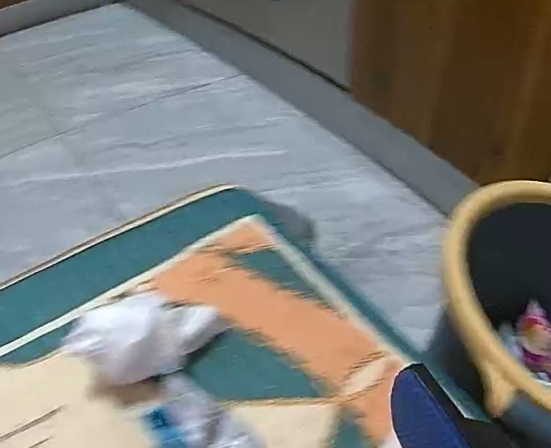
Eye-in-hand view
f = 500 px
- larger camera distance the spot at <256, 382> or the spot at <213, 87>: the spot at <213, 87>
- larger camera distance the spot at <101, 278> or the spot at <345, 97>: the spot at <345, 97>
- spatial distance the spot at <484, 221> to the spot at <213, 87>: 807 millimeters
